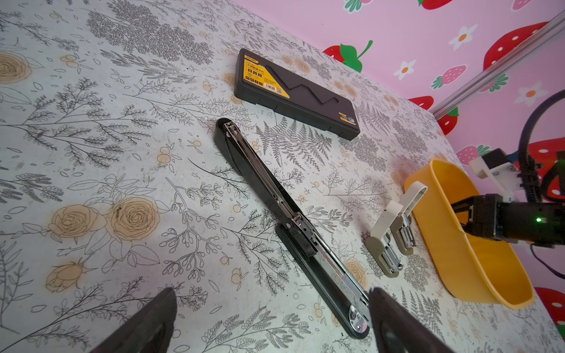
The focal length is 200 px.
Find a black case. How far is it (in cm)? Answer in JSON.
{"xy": [315, 106], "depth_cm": 35.4}
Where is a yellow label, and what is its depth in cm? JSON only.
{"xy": [256, 74], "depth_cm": 31.3}
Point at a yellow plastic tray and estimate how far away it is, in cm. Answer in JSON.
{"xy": [483, 275], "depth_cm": 28.6}
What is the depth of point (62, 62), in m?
0.21
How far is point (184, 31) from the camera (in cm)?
32.1
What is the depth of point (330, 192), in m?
0.31
